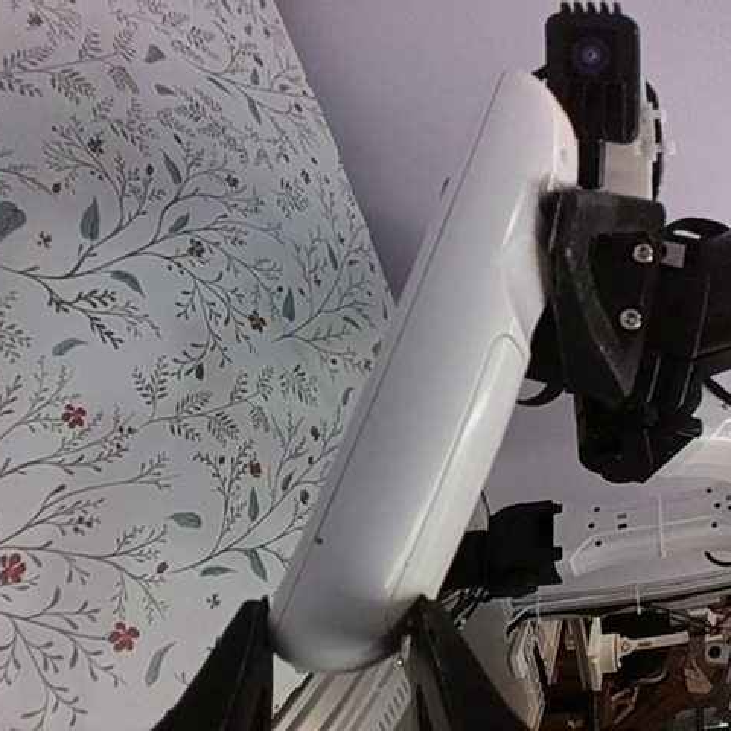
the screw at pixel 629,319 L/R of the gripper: right
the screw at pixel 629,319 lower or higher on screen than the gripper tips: higher
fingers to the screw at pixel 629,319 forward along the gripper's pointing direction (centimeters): 7.0
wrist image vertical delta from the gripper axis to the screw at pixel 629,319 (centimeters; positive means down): -3.9
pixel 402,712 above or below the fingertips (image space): below
